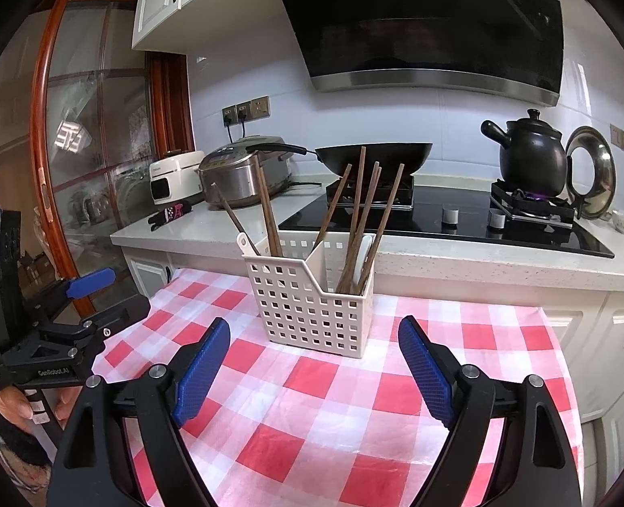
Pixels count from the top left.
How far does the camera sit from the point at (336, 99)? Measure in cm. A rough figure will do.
~81 cm.

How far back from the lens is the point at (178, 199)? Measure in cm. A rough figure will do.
~87 cm.

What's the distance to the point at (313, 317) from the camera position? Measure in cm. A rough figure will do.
~30 cm.

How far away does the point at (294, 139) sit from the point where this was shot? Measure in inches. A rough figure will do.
~37 in.

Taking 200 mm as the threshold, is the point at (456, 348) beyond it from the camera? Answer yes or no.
Yes.

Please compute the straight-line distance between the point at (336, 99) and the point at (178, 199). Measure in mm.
~721 mm.

